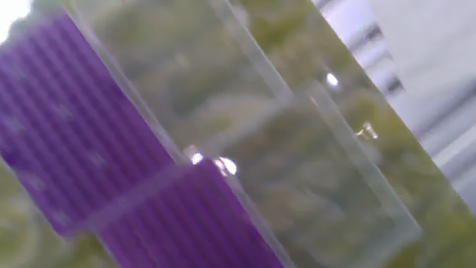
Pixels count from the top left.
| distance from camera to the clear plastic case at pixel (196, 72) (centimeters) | 31.0 |
